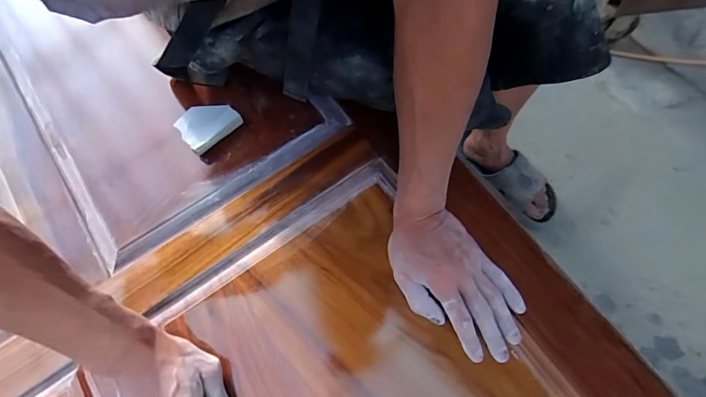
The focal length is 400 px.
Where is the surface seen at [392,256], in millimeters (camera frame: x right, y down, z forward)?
(43, 64, 445)

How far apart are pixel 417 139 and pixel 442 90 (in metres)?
0.055

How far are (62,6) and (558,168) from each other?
922mm

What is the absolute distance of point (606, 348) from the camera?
16.45 inches

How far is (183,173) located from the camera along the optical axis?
0.502 metres

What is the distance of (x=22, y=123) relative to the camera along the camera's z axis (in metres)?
0.535

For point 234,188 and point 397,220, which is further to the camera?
point 234,188

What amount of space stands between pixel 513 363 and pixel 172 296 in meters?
0.373

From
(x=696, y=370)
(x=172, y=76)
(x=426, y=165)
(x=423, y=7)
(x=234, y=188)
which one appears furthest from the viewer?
(x=696, y=370)

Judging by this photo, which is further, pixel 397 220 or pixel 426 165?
pixel 397 220

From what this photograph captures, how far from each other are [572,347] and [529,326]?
0.046 m

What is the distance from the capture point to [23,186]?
50.0 cm

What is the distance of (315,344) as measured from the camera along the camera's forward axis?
43.0cm

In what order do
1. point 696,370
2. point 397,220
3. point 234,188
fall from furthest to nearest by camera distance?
point 696,370 → point 234,188 → point 397,220

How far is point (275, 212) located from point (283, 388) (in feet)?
0.630

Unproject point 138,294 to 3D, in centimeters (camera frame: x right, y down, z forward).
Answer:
(-23.9, 10.8, 45.2)

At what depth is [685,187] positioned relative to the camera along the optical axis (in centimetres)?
85.1

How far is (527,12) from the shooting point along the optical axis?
1.622 feet

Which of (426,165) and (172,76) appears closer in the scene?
(426,165)

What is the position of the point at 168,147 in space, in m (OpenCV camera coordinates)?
(-0.232, -0.063, 0.509)

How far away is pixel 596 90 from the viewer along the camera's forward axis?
969mm

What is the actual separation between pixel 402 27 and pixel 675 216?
0.845m

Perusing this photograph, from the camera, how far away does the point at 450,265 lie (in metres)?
0.417
